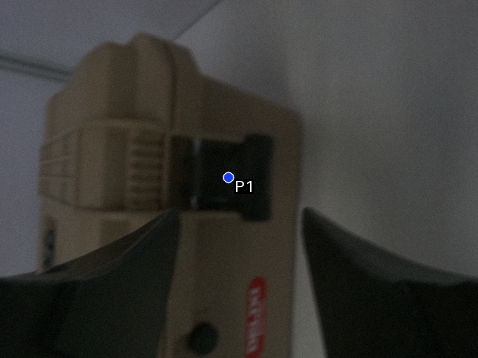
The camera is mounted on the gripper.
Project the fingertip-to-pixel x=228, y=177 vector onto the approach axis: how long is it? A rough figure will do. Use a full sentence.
The axial distance from the jaws to pixel x=228, y=177 is 0.06 metres.
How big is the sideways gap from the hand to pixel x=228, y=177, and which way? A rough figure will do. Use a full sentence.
In the left-right direction, pixel x=228, y=177 is displaced from the claw by 0.01 metres to the left.
